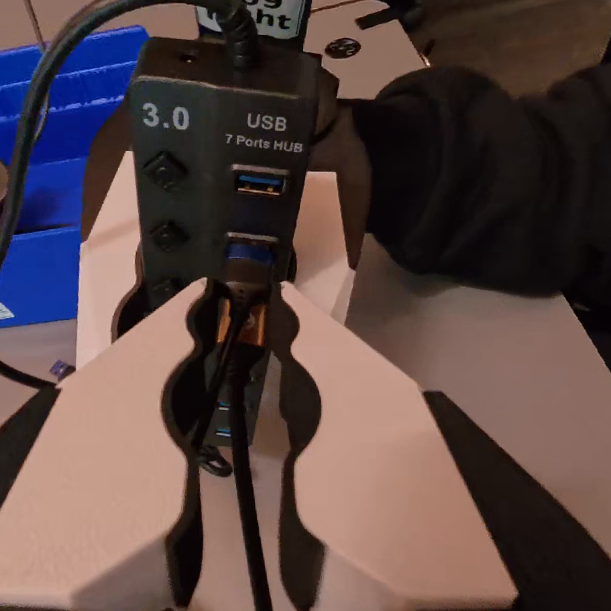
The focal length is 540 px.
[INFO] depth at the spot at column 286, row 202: 14.5 cm
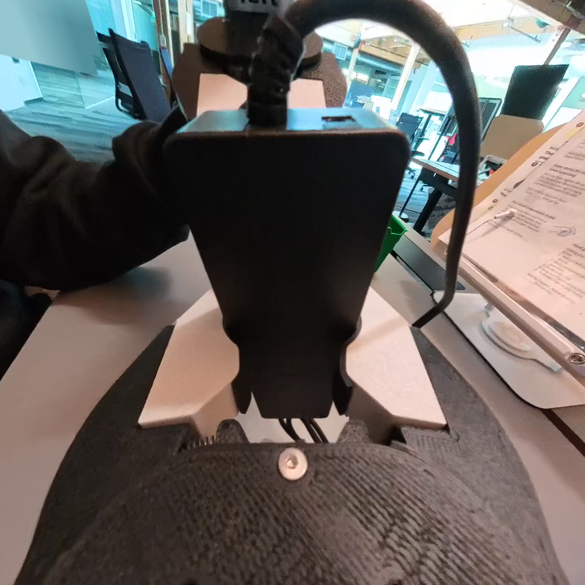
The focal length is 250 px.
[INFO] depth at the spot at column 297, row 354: 9.4 cm
